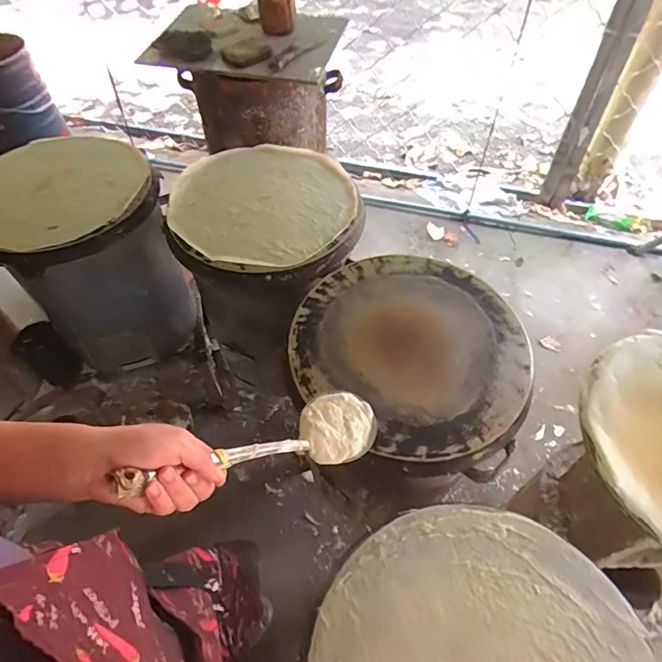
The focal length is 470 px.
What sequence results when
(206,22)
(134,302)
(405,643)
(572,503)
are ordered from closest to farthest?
(405,643)
(572,503)
(134,302)
(206,22)

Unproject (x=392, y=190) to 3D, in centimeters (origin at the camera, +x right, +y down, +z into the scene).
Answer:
(30.4, -69.8, 231.2)

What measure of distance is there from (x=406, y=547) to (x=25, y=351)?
106.6 centimetres

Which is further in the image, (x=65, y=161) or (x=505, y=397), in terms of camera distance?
(x=65, y=161)

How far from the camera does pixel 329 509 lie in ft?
4.719

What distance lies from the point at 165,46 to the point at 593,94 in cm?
171.6

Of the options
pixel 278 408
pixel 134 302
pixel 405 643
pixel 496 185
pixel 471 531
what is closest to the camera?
pixel 405 643

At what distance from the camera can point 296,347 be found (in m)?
0.772

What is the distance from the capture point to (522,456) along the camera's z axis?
1.517 m

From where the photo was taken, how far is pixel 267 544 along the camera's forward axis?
55.77 inches

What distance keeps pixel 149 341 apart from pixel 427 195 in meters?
1.570

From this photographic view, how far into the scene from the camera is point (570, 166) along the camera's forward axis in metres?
2.152

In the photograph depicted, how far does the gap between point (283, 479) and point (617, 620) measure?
1.035m

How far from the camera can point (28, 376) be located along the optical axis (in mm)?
1218

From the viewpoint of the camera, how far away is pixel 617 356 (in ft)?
2.415

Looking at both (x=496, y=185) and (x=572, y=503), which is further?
(x=496, y=185)

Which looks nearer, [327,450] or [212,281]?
[327,450]

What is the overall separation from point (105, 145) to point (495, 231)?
166.6 cm

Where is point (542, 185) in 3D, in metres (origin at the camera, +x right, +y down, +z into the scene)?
(1.036, -0.715, 2.289)

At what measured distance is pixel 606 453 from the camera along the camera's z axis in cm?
63.9

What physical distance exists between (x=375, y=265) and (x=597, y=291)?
1.497 m

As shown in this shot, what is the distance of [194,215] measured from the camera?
0.936 m

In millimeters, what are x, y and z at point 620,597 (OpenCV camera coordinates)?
(348, 320, 561)
